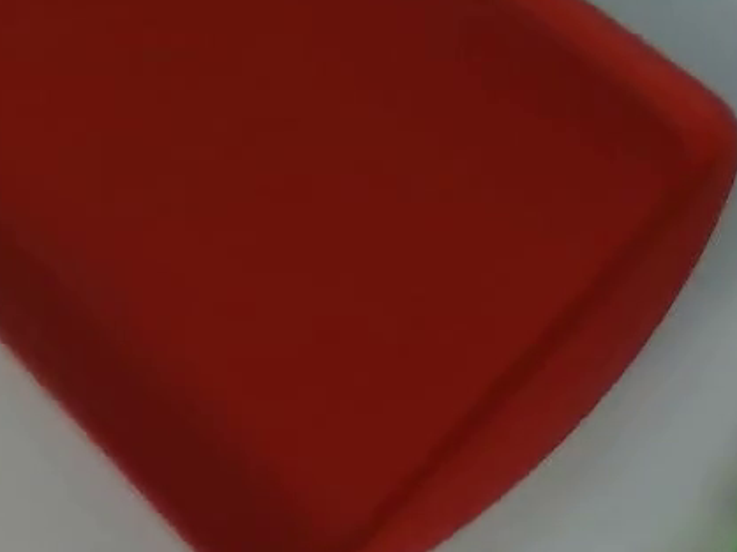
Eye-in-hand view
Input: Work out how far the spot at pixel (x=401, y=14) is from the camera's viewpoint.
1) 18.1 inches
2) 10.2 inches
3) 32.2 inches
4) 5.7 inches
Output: 1)
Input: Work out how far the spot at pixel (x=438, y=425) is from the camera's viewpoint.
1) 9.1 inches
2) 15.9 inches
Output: 2)
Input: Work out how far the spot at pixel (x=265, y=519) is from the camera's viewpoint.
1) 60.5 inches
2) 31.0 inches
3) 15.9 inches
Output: 3)
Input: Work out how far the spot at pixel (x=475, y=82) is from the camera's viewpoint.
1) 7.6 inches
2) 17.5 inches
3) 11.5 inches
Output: 2)
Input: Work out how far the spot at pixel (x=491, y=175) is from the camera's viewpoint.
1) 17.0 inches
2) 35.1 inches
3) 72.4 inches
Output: 1)
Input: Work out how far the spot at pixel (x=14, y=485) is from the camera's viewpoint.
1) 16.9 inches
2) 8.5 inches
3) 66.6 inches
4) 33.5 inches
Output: 1)
